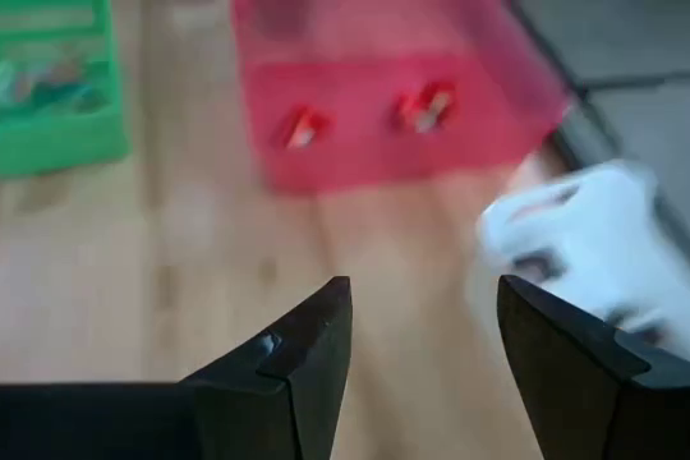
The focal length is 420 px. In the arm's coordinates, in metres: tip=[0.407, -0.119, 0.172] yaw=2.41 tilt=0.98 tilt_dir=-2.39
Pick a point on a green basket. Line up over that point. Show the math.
Green basket: at (50, 136)
Spot straight below the gripper: (379, 422)
Error right in the image ~ -0.231 m
Error up in the image ~ 0.161 m
Image right, in the arm's axes = (cos(yaw), sin(yaw)) = (cos(2.41), sin(2.41)) = (-0.744, 0.668)
Image up, in the arm's axes = (-sin(yaw), cos(yaw)) = (-0.668, -0.744)
Move = error right * image right + error up * image up = -0.231 * (-0.744, 0.668) + 0.161 * (-0.668, -0.744) = (0.064, -0.274) m
New position = tip + move = (0.407, -0.119) + (0.064, -0.274) = (0.471, -0.393) m
Distance to move = sqrt(0.064**2 + (-0.274)**2) = 0.281 m
Lined up before moving (within 0.02 m)? 0.281 >= 0.02, so no
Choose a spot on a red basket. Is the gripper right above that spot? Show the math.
Red basket: at (340, 55)
Spot straight below the gripper: (379, 422)
Error right in the image ~ -0.050 m
Error up in the image ~ 0.343 m
Image right, in the arm's axes = (cos(yaw), sin(yaw)) = (cos(2.41), sin(2.41)) = (-0.744, 0.668)
Image up, in the arm's axes = (-sin(yaw), cos(yaw)) = (-0.668, -0.744)
Move = error right * image right + error up * image up = -0.050 * (-0.744, 0.668) + 0.343 * (-0.668, -0.744) = (-0.192, -0.289) m
New position = tip + move = (0.407, -0.119) + (-0.192, -0.289) = (0.215, -0.408) m
Distance to move = sqrt((-0.192)**2 + (-0.289)**2) = 0.347 m
Lined up (within 0.02 m)? 0.347 >= 0.02, so no
